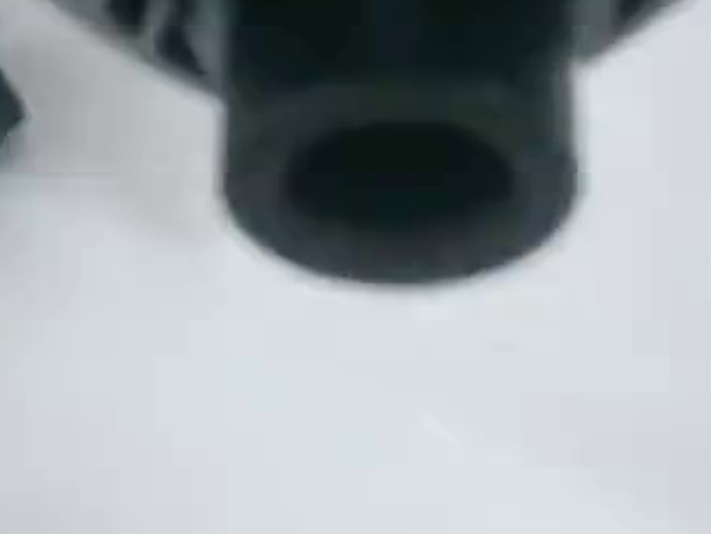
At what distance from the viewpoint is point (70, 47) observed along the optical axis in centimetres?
18.0

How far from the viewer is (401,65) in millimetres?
79

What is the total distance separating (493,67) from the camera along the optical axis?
0.264 ft

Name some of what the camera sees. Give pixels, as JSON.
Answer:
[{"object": "black sleeve", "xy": [399, 169]}]

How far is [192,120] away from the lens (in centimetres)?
18.5
